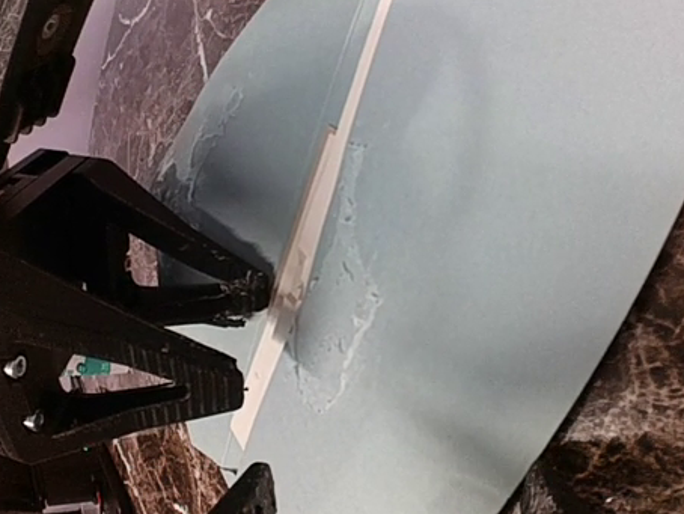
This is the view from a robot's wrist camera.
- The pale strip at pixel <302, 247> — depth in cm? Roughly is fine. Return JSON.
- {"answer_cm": 16}
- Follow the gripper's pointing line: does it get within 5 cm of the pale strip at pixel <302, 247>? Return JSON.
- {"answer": true}
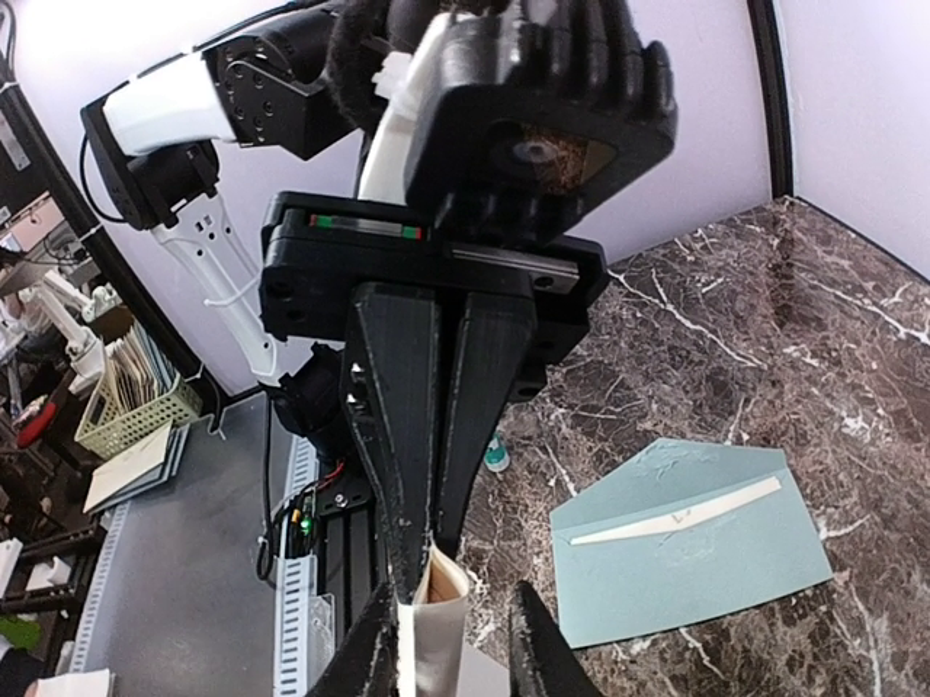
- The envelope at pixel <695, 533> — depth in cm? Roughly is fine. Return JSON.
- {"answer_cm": 35}
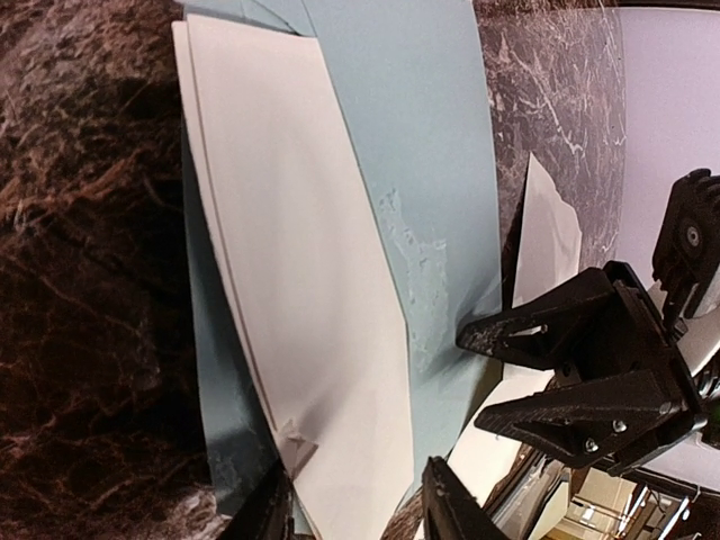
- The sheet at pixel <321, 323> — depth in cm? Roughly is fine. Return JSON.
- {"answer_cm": 11}
